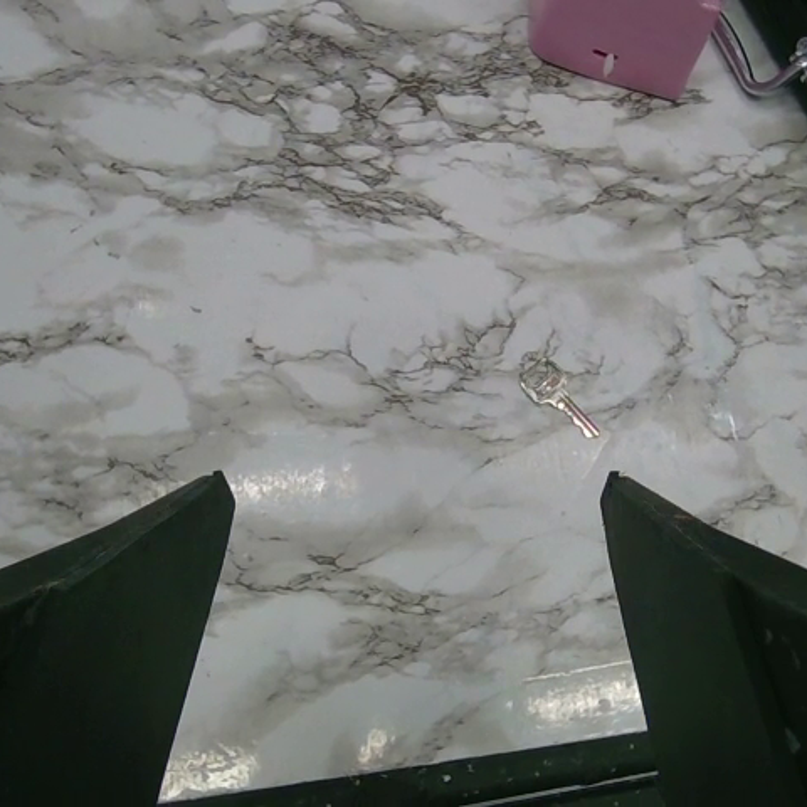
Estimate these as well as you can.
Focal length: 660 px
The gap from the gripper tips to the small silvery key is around 236 millimetres.
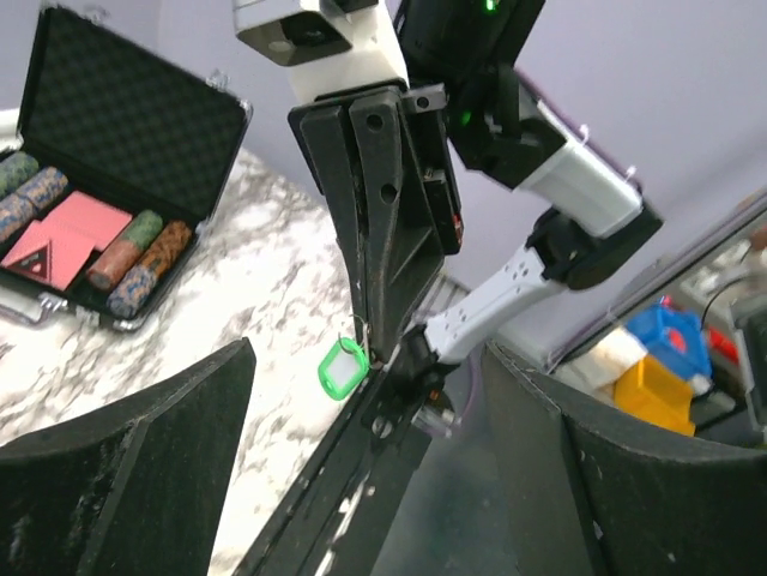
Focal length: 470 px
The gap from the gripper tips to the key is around 89 millimetres.
